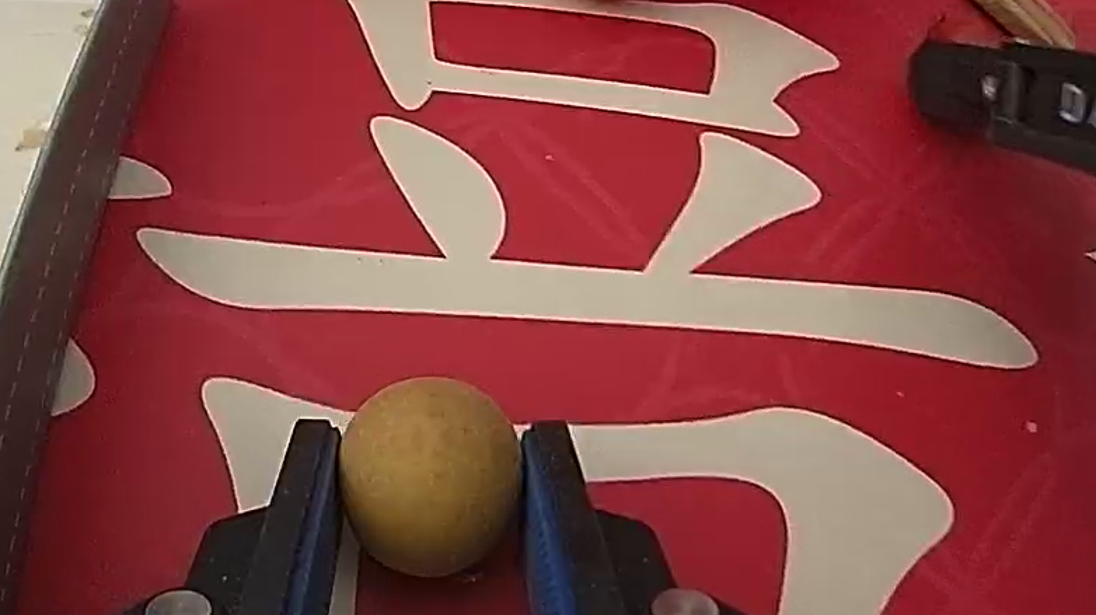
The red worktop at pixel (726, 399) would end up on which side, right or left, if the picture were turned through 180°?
left
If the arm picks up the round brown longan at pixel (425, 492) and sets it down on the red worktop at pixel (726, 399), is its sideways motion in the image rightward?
yes
